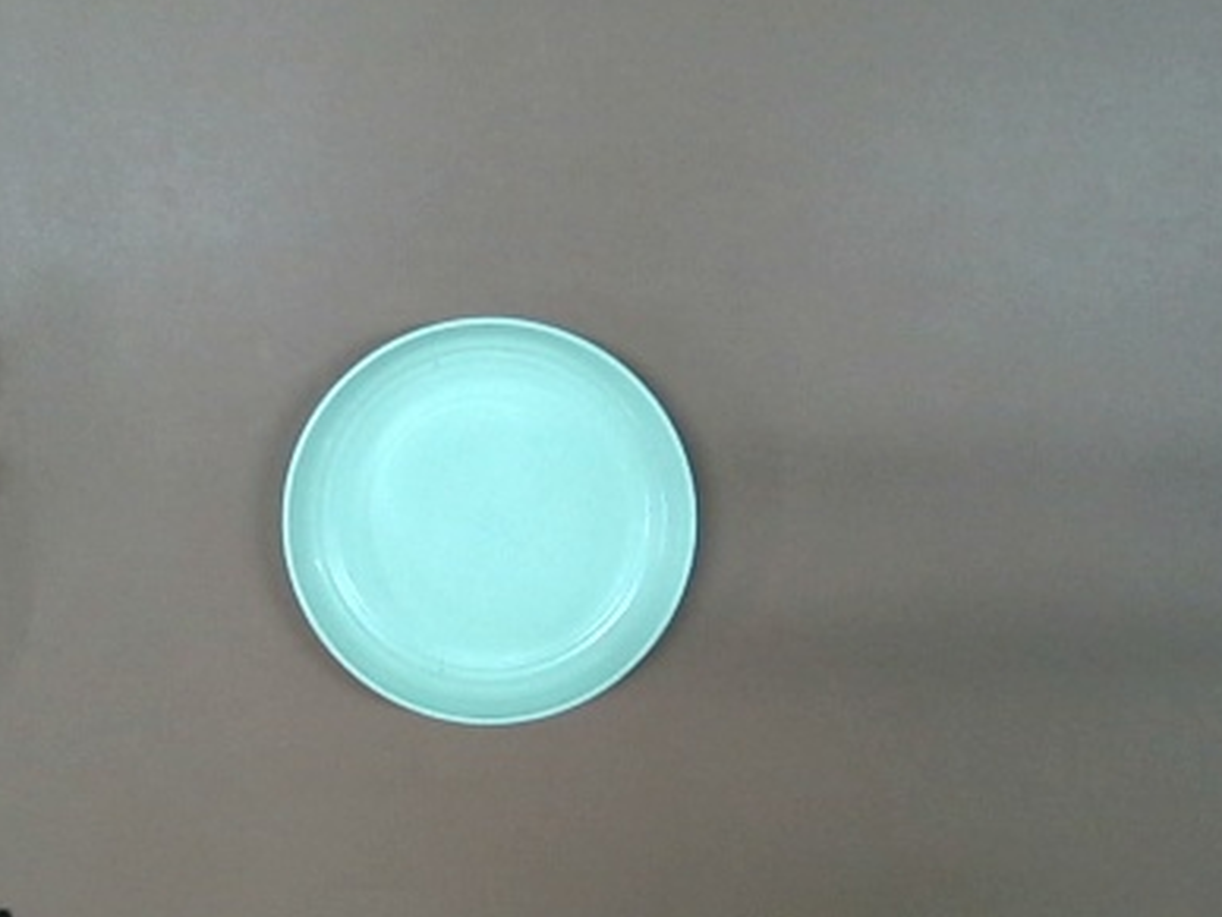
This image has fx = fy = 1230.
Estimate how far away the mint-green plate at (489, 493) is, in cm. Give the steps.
Physical span ≈ 19.8 cm
Edge pixels: (285, 521), (694, 521)
Span in pixels = 694 − 285 = 409 px
Depth = focal length × physical span ÷ span in pixels = 1230 × 19.8 ÷ 409 = 59.5 cm
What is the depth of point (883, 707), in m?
0.63
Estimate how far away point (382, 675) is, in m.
0.61
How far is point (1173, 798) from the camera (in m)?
0.63
